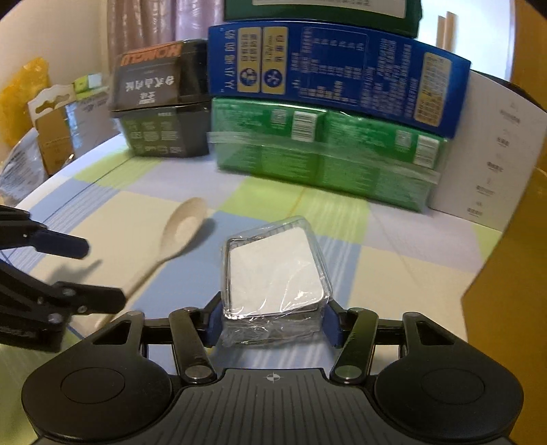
Is it the case that the surface at <260, 59> is closer to the camera than the surface at <126, 373>?

no

how far apart the surface at <260, 59> and the surface at <329, 196>
Use centimeters.

17.0 cm

Please tell me the depth of the surface at <445, 173> as seen from the camera. Use centimeters.

23.9 cm

When you look at this picture and think about how far things are from the camera, which would you say is nearer, the surface at <300, 17> or the surface at <267, 266>?

the surface at <267, 266>

